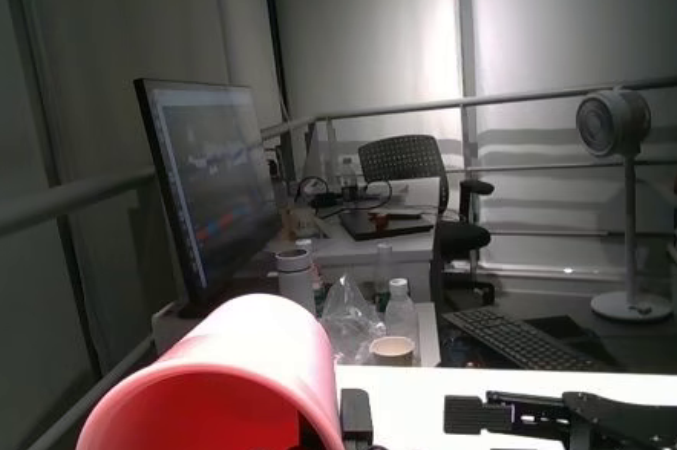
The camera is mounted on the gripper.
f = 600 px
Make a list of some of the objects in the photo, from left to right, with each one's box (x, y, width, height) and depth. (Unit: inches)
black computer monitor: [135, 80, 145, 225]; 43.8 in
white tumbler: [276, 248, 40, 67]; 42.8 in
clear plastic bottle: [296, 239, 30, 78]; 45.8 in
clear plastic bag: [320, 274, 66, 90]; 42.9 in
black laptop: [340, 210, 93, 32]; 66.6 in
black office chair: [358, 135, 137, 174]; 112.1 in
paper cup: [369, 337, 46, 30]; 38.5 in
clear plastic bottle: [374, 242, 20, 72]; 54.1 in
clear plastic bottle: [384, 279, 36, 81]; 40.2 in
black keyboard: [443, 308, 173, 64]; 45.5 in
white standing fan: [576, 89, 95, 234]; 93.3 in

